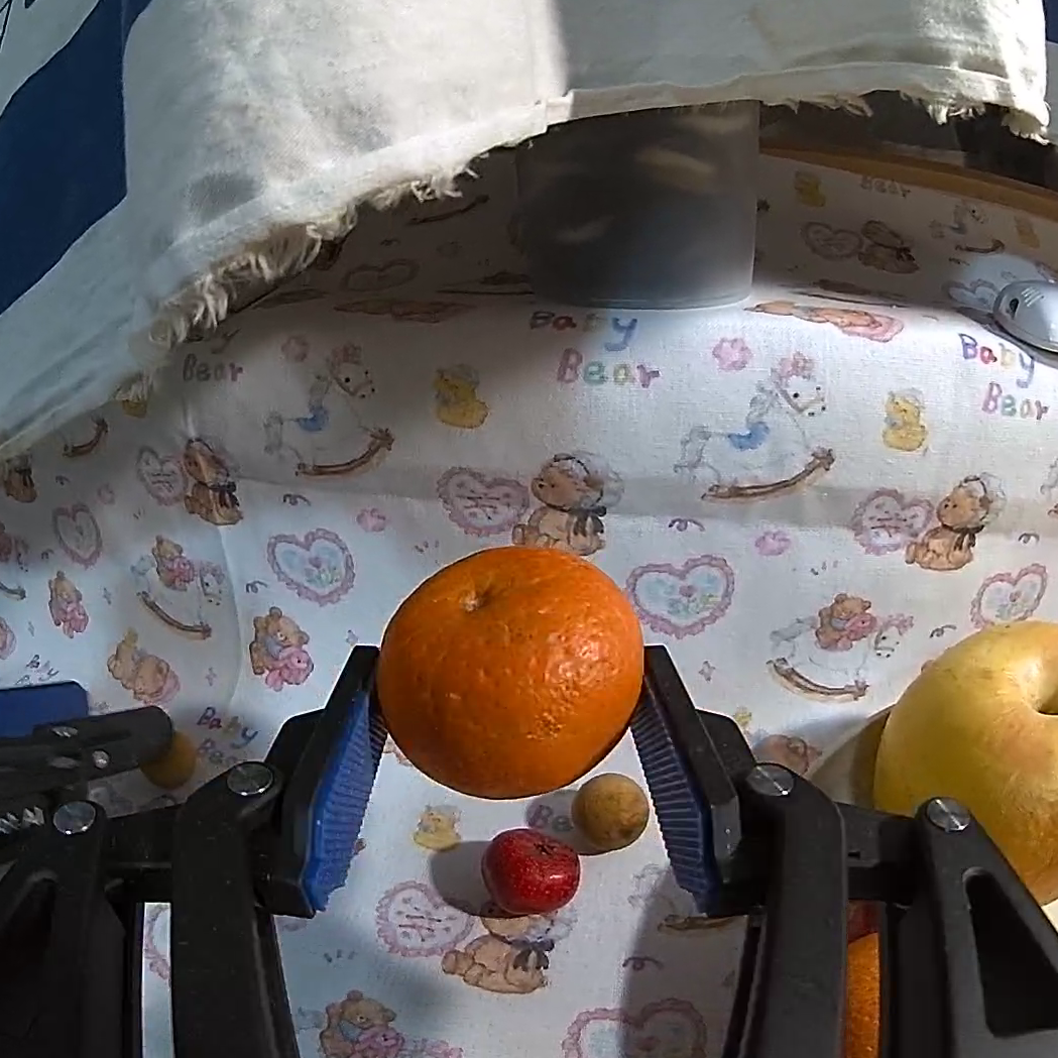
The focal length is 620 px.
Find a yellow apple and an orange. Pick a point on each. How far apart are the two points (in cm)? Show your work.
Yellow apple: at (1005, 709), depth ≈ 10.6 cm
Orange: at (511, 664), depth ≈ 9.2 cm
Gap across the image ≈ 12.0 cm
Depth gap = 10.6 - 9.2 = 1.4 cm
Total distance = sqrt(gap across the image^2 + depth gap^2) = sqrt(12.0^2 + 1.4^2) = 12.1 cm
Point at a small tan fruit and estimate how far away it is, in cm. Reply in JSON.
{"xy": [612, 809], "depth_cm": 16.2}
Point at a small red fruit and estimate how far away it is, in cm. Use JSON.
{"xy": [529, 872], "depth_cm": 14.3}
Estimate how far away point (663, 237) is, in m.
0.164
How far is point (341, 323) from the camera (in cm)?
18.3
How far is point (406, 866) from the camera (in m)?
0.165
